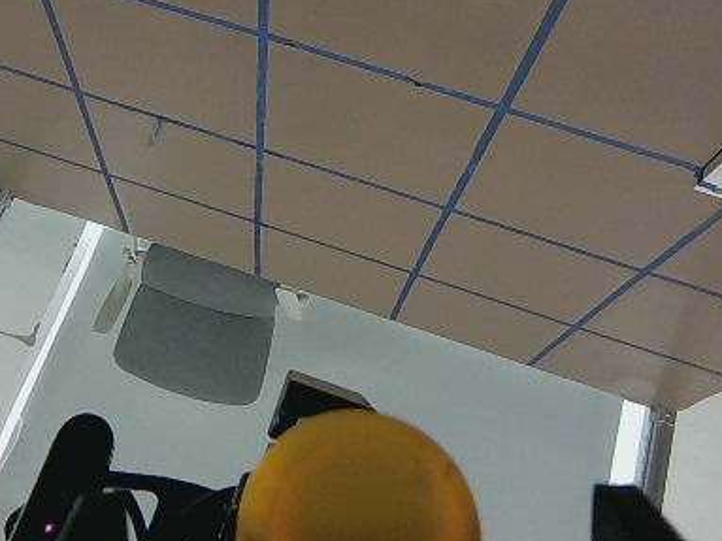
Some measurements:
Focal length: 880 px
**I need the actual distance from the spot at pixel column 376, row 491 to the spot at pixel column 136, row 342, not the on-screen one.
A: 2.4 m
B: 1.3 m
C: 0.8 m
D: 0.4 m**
A

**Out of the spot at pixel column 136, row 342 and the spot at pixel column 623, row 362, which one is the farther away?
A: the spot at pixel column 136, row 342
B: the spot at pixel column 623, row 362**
A

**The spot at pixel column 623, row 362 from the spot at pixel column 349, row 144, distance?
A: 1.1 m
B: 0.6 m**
B

